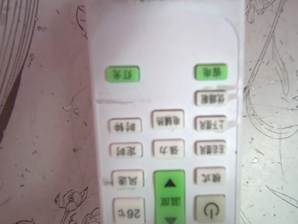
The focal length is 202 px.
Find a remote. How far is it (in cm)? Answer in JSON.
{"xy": [165, 50], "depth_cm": 6.9}
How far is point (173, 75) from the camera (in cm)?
7.0
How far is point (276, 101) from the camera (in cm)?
15.9
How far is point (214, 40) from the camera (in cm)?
6.9
